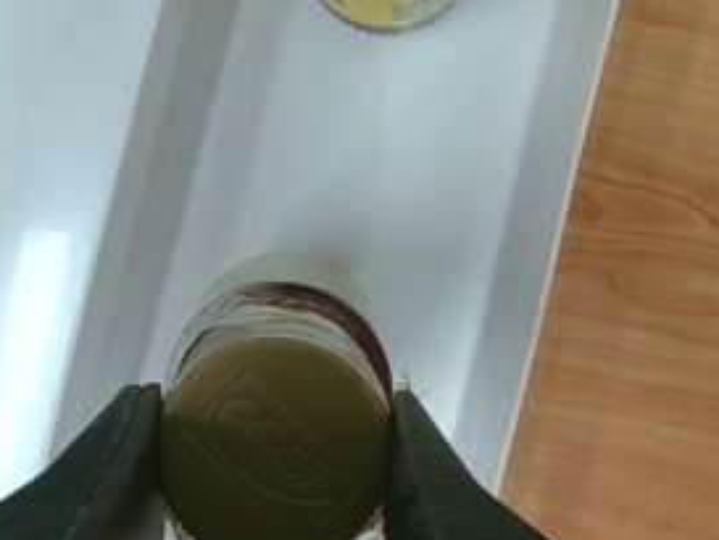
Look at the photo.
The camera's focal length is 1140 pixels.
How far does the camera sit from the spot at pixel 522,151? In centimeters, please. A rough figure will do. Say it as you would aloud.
thirty-one centimetres

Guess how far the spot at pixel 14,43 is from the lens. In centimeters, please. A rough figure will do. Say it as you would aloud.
thirty centimetres

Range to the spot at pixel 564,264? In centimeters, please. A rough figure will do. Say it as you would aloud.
thirty-one centimetres

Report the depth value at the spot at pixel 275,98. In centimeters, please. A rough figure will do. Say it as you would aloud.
thirty-one centimetres

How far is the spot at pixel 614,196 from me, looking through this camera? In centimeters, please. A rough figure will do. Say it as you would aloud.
thirty-one centimetres

